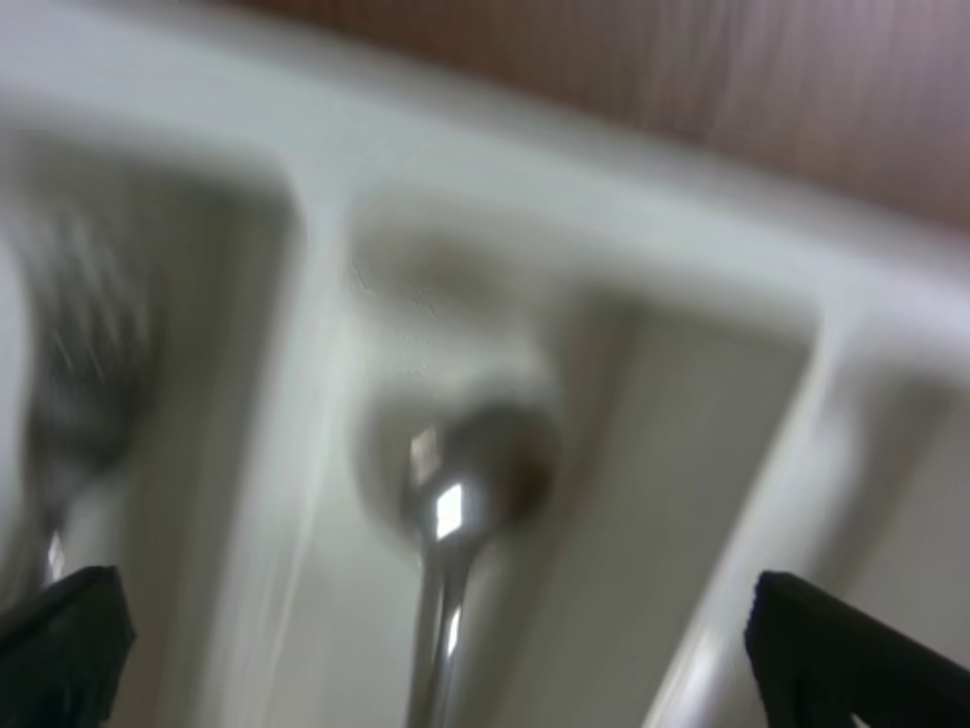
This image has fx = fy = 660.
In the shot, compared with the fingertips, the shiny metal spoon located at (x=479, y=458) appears higher.
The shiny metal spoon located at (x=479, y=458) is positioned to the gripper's right.
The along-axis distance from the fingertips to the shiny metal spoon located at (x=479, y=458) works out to 7.8 centimeters.
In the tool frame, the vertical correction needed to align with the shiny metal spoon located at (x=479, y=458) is 2.6 centimeters down.
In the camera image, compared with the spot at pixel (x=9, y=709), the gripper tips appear higher.
